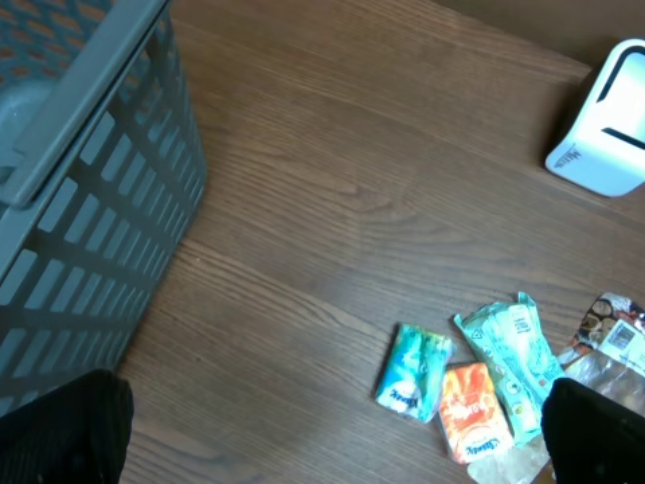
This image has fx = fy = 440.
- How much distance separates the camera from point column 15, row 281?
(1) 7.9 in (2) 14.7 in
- (1) 7.9 in
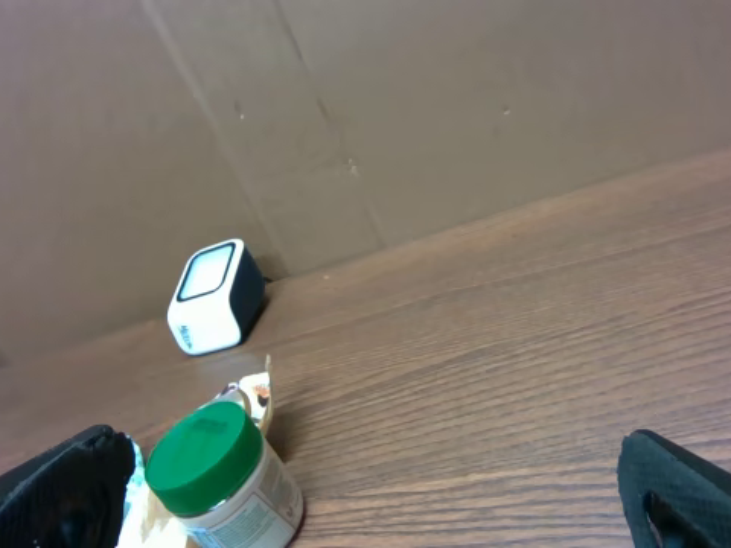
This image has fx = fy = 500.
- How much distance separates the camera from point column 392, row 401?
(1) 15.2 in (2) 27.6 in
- (1) 15.2 in
